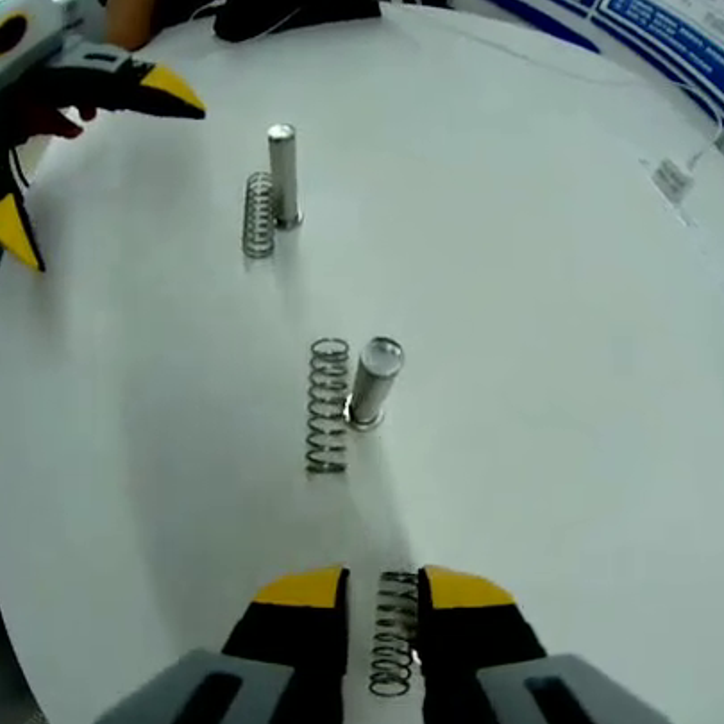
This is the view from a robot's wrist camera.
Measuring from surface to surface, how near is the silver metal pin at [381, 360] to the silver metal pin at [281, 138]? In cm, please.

9.8

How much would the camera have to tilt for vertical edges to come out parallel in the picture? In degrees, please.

67

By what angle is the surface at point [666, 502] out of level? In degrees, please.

0

